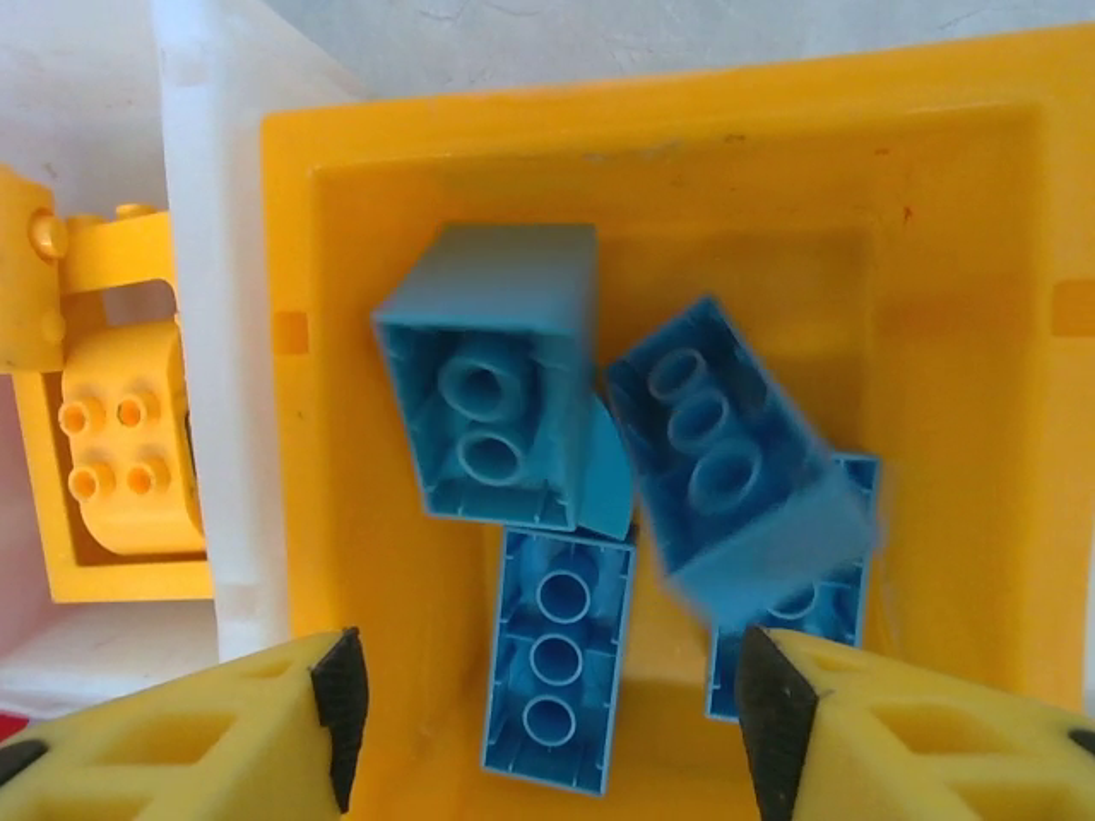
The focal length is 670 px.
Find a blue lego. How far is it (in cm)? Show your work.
Pixel: (565, 585)
Edges: (492, 650), (622, 663)
Size in pixels = sqrt((622 - 492)^2 + (663 - 650)^2) = 131 px
True size: about 3.1 cm
Depth = focal length * true size / size in pixels = 670 * 3.1 / 131 = 15.9 cm
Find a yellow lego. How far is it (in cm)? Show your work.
Pixel: (124, 385)
Edges: (114, 328), (139, 552)
Size in pixels = sqrt((139 - 114)^2 + (552 - 328)^2) = 225 px
True size: about 5.7 cm
Depth = focal length * true size / size in pixels = 670 * 5.7 / 225 = 17.0 cm
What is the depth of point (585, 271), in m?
0.117
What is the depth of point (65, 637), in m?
0.178
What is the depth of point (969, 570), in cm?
10.4
